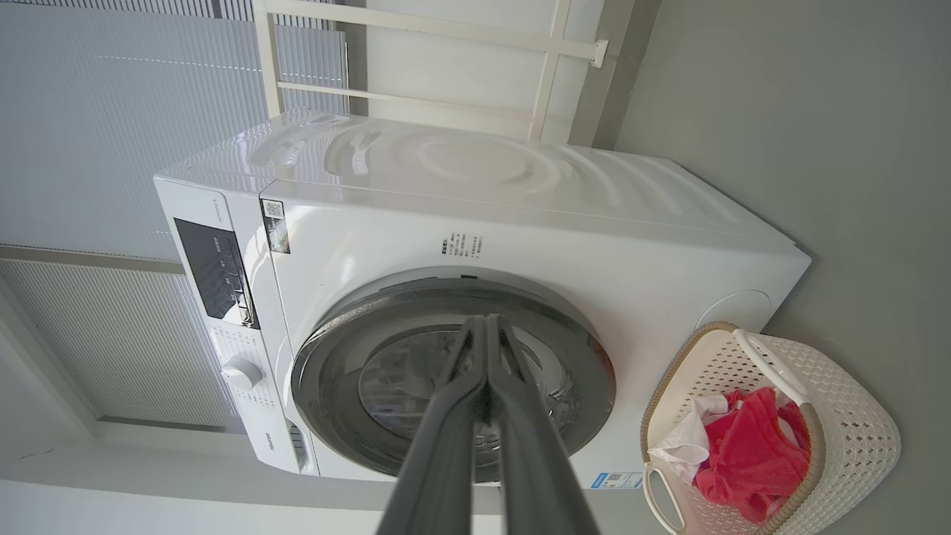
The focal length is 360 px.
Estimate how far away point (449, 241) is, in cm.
42.1
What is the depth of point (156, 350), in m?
1.71
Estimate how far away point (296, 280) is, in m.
0.45
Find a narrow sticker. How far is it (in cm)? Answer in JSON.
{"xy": [275, 224], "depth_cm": 41.0}
